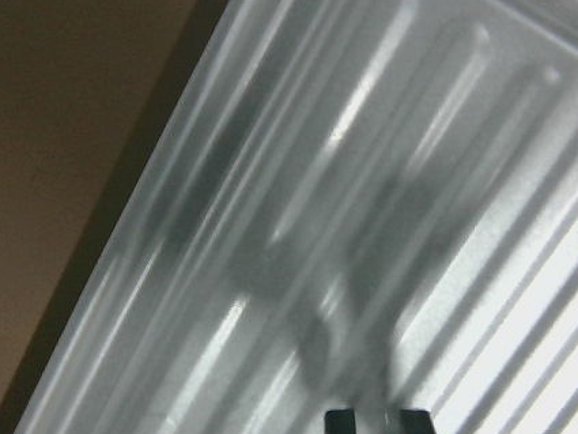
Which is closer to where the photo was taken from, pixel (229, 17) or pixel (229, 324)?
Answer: Pixel (229, 17).
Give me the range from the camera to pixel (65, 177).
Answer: Approximately 16.4 centimetres.
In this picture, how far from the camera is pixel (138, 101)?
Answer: Approximately 15.8 centimetres.
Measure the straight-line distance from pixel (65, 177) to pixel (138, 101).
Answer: Approximately 2.7 centimetres.
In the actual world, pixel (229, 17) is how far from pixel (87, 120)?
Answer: Approximately 4.5 centimetres.
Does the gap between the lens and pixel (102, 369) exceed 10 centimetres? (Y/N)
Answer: Y.
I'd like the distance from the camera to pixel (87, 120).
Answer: Approximately 16.1 centimetres.
